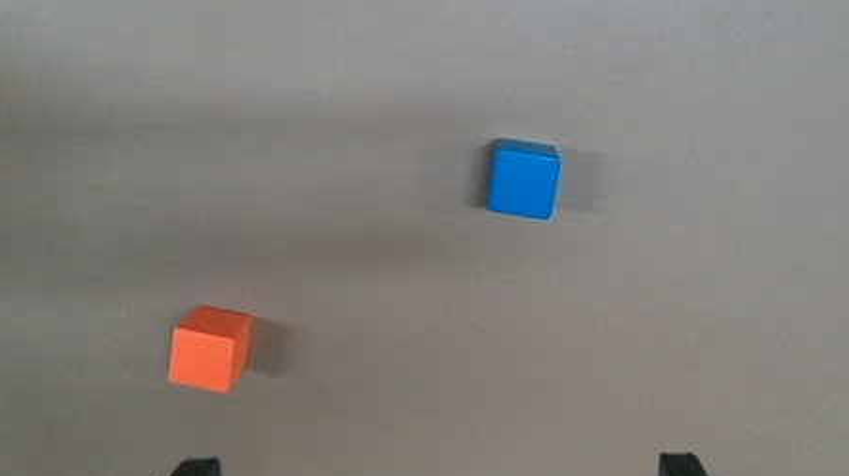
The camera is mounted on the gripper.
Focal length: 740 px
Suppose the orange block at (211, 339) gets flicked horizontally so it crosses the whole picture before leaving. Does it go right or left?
Right
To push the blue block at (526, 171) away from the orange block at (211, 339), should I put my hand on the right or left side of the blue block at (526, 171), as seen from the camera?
Left
